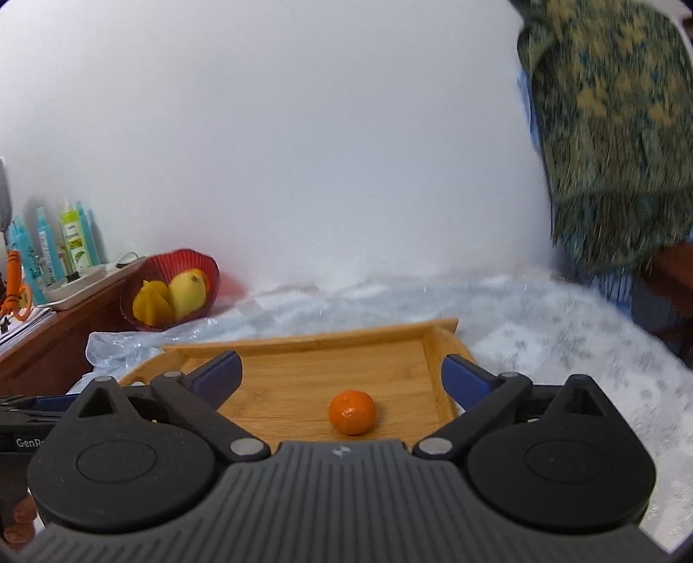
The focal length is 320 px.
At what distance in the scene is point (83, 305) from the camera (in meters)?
0.455

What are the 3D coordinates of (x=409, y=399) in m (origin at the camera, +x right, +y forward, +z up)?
(0.056, 0.262, -0.107)

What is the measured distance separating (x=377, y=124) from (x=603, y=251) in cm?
49.9

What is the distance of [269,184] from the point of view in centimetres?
63.8

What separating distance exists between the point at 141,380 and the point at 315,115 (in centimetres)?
54.8

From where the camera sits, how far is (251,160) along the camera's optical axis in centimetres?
62.3

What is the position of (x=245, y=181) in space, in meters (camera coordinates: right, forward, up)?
(-0.207, 0.639, 0.201)

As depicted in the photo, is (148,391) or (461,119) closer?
(148,391)

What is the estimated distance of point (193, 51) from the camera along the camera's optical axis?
540 millimetres

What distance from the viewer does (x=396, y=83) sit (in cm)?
54.5

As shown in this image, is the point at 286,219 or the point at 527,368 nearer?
the point at 527,368

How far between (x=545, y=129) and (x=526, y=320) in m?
0.412

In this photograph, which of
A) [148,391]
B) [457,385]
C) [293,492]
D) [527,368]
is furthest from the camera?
[527,368]

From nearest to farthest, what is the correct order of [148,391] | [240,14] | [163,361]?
[148,391] → [163,361] → [240,14]

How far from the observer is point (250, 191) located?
0.646 meters

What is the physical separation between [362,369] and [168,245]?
61.8 cm

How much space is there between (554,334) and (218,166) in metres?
0.681

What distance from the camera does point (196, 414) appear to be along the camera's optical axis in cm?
6.7

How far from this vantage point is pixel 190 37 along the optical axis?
0.527 m

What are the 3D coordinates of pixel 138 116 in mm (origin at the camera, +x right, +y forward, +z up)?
(-502, 599, 393)

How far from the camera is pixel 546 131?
502 mm

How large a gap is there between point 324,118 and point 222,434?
62.7 cm

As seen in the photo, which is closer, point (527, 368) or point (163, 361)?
point (527, 368)
